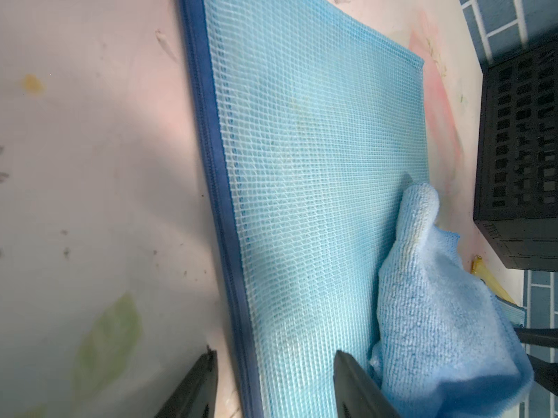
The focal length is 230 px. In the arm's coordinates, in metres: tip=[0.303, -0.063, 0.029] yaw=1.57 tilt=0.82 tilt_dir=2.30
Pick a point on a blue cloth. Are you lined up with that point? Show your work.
Blue cloth: pixel (450, 362)
Going straight down, the gripper lands at: (253, 341)
Gap right in the picture ~ 0.122 m
Gap up in the picture ~ -0.031 m
Picture right, in the arm's axes = (cos(yaw), sin(yaw)) = (cos(1.57), sin(1.57)) = (0.001, 1.000)
Picture up, in the arm's axes = (-sin(yaw), cos(yaw)) = (-1.000, 0.001)
Move = gap right * picture right + gap up * picture up = 0.122 * (0.001, 1.000) + (-0.031) * (-1.000, 0.001) = (0.031, 0.122) m
Goal = tip + move = (0.303, -0.063) + (0.031, 0.122) = (0.334, 0.059) m
Distance to move = sqrt(0.031**2 + 0.122**2) = 0.126 m
Lined up (within 0.02 m)? 0.126 >= 0.02, so no
